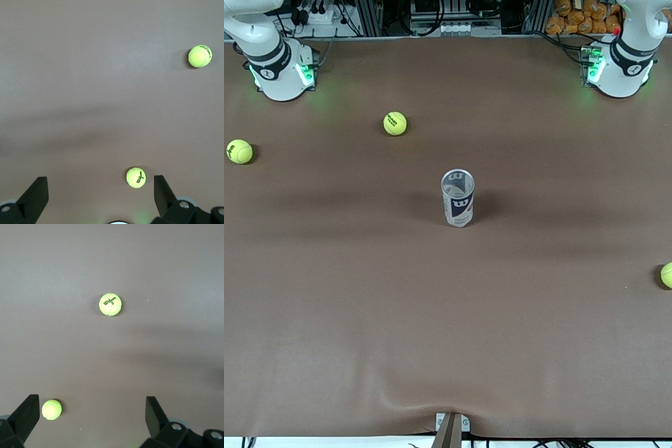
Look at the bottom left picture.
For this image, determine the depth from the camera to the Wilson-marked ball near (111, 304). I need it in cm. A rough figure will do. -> 53
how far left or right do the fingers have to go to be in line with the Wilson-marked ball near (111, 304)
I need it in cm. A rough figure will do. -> right 3
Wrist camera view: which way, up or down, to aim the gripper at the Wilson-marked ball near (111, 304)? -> up
